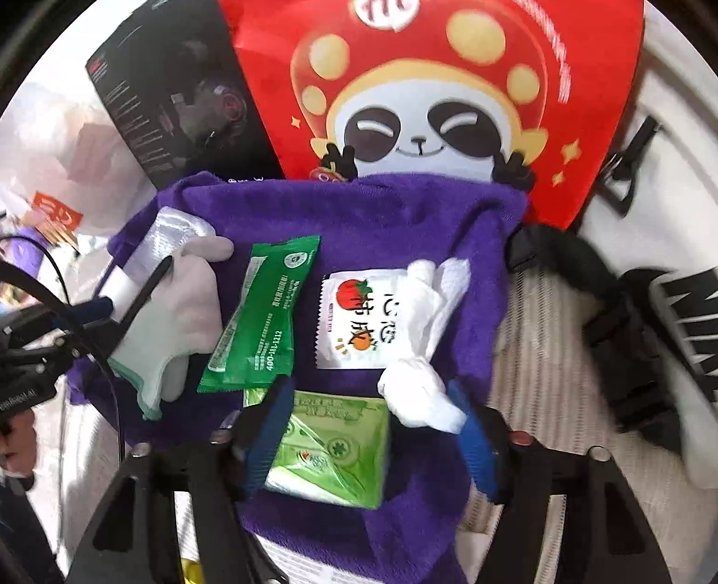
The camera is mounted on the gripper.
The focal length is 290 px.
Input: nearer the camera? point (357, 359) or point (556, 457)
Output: point (556, 457)
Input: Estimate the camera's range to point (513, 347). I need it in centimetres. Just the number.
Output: 15.1
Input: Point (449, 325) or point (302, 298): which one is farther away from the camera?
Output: point (302, 298)
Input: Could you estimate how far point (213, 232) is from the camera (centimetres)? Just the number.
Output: 22.8
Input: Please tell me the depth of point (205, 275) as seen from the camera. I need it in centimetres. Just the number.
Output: 17.2
